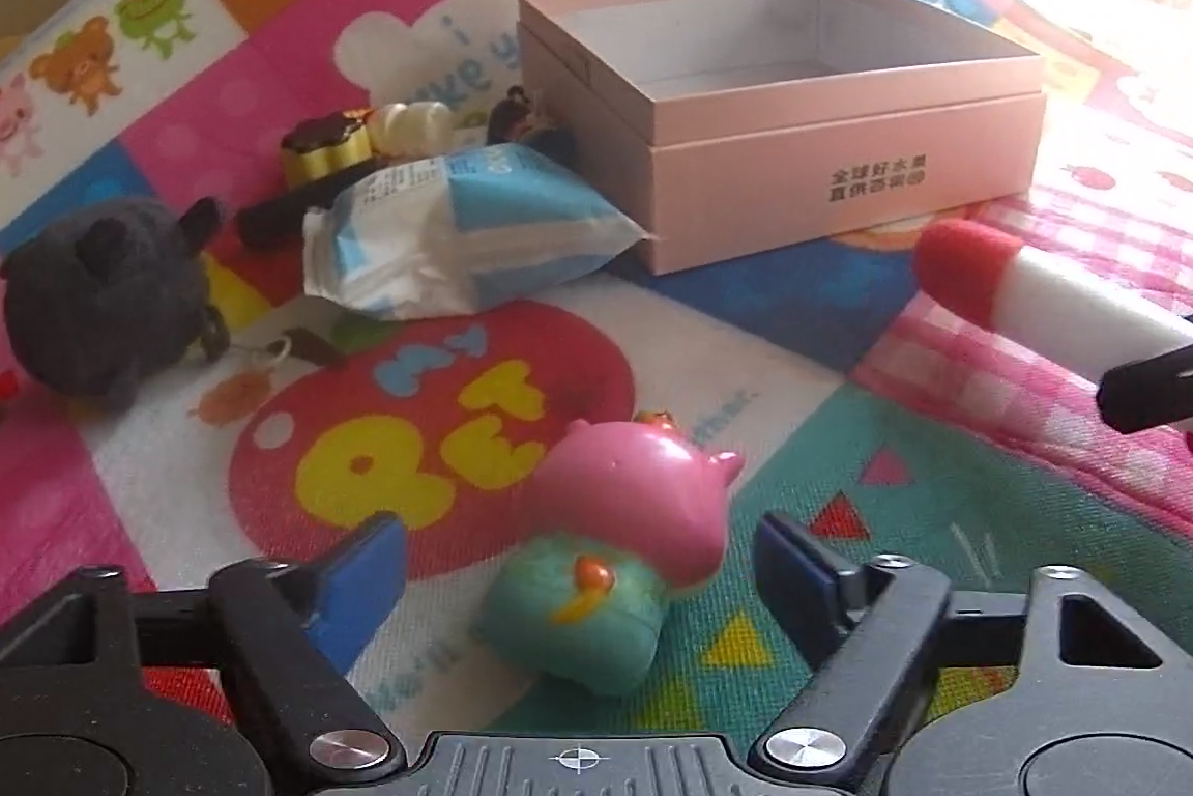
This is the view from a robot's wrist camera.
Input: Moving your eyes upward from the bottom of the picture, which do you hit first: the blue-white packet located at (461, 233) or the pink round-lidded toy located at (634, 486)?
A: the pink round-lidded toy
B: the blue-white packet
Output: A: the pink round-lidded toy
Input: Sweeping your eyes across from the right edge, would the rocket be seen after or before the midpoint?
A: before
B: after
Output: A: before
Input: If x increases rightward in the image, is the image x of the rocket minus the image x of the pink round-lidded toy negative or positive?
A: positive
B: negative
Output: A: positive
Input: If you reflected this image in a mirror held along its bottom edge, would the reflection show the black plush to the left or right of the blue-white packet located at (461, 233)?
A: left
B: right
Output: A: left
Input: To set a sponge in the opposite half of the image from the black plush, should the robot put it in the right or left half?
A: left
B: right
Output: B: right
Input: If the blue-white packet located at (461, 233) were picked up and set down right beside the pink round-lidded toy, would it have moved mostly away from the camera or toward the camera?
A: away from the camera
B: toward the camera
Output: B: toward the camera
